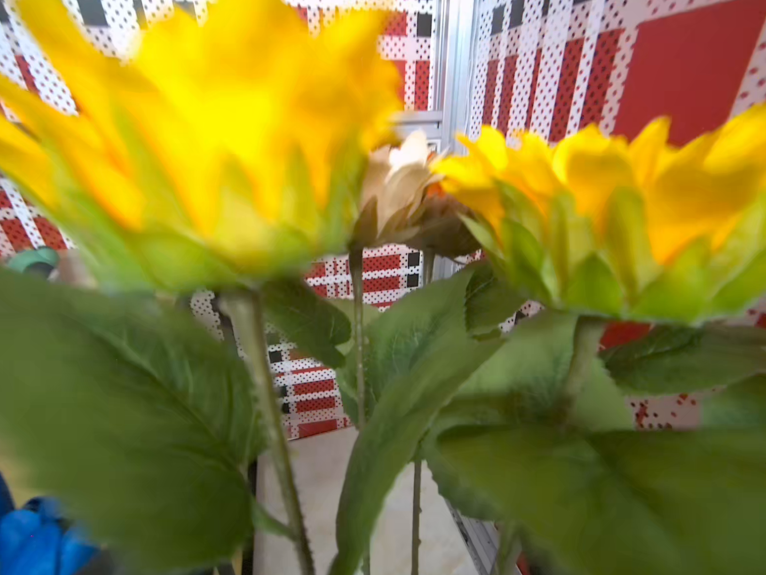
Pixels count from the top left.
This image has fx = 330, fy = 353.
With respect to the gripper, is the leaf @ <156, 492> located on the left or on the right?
left
